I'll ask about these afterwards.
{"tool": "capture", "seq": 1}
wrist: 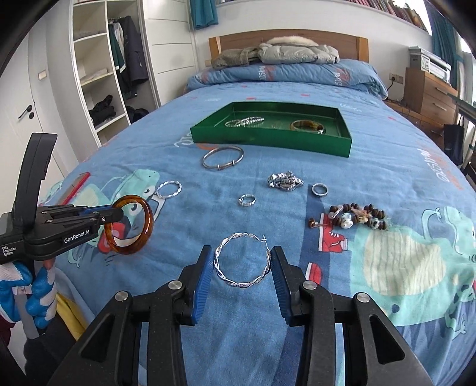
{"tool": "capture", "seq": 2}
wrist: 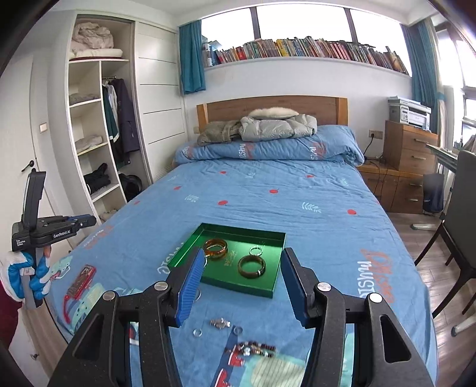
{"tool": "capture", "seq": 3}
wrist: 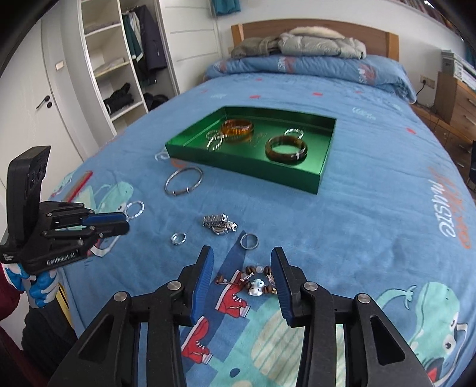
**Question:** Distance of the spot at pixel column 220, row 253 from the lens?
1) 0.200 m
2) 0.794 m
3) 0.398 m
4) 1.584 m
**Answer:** 1

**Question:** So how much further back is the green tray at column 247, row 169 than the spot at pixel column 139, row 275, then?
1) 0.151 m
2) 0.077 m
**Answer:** 2

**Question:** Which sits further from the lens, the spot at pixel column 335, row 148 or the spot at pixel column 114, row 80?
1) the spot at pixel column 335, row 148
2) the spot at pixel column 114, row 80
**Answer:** 2

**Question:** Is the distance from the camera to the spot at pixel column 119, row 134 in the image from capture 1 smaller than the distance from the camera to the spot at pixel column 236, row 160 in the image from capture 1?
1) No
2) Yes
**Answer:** 1

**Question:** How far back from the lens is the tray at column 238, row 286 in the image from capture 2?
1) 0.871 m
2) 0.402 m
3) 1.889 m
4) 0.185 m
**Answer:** 2

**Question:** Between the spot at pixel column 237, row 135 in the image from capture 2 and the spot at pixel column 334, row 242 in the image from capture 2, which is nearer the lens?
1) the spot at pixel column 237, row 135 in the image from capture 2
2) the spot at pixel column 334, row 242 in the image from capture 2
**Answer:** 2

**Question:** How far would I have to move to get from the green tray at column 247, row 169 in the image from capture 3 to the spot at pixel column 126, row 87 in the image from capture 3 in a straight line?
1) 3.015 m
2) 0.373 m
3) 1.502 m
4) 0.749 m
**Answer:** 3

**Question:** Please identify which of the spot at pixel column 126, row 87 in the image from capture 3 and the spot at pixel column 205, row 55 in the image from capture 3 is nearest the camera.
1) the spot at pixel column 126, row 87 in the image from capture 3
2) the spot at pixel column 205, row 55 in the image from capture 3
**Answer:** 1

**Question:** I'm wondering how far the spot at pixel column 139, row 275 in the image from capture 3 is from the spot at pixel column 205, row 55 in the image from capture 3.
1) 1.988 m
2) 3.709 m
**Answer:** 1

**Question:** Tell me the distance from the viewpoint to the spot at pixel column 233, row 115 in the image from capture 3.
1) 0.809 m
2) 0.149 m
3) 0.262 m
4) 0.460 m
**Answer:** 4

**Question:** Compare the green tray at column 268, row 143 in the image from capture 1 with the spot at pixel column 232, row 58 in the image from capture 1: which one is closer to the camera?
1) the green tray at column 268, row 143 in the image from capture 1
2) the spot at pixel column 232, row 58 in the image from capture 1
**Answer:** 1

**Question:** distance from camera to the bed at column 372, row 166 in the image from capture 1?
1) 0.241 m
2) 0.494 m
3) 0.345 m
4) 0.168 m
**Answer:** 1

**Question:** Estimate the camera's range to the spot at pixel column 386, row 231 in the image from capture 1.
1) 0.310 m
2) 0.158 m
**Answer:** 2

